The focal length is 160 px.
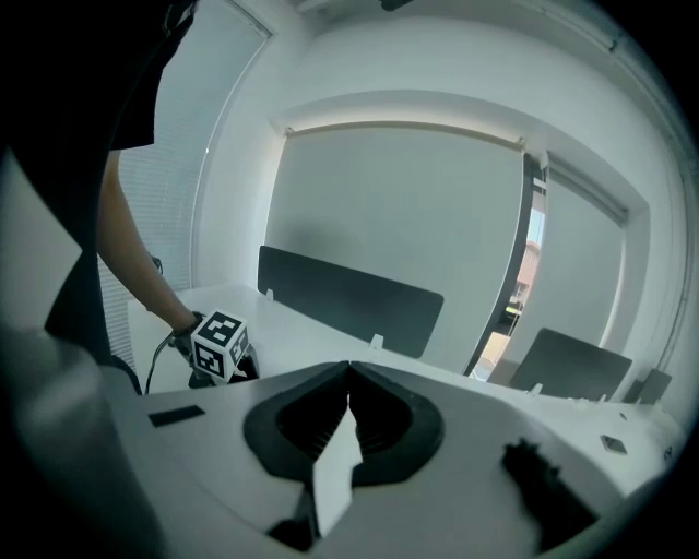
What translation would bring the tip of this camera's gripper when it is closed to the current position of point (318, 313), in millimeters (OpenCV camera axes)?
(-125, 99, 550)

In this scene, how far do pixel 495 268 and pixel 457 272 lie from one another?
0.169 metres

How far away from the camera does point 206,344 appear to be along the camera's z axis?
0.178m

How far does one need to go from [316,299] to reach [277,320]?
17.2 centimetres

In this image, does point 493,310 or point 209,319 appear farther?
point 493,310

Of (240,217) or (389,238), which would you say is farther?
(240,217)

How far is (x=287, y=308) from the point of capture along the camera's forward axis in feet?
2.324

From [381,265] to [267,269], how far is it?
0.537 metres

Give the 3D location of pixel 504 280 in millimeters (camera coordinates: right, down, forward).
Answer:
(649, 14, 550)

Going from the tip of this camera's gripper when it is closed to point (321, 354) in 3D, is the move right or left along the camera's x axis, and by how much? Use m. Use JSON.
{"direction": "left", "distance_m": 0.084}

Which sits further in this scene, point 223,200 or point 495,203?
point 223,200

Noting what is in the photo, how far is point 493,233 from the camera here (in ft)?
1.769

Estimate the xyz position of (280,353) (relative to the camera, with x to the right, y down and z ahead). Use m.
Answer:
(-0.209, 0.227, 0.441)

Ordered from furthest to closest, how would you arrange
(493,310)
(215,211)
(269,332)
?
(215,211) > (493,310) > (269,332)

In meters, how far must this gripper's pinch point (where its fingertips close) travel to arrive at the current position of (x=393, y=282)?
0.442

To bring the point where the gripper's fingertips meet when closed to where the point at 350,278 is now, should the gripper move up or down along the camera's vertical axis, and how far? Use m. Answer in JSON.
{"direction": "up", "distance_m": 0.045}

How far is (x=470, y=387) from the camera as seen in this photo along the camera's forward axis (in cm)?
41.9

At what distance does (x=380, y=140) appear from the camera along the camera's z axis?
2.093ft

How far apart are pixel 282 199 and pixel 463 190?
3.039 feet

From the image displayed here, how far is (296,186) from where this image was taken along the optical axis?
2.715 feet

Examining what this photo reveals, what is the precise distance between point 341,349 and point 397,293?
10.45 inches

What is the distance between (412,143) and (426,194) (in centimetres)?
25.8

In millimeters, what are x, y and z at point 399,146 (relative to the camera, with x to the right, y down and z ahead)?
(218, -587, 615)

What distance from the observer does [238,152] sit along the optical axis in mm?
656

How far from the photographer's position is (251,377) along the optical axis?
0.296 metres

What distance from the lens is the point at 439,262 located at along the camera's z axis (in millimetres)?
636

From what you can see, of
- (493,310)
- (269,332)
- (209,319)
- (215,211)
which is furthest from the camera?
(215,211)
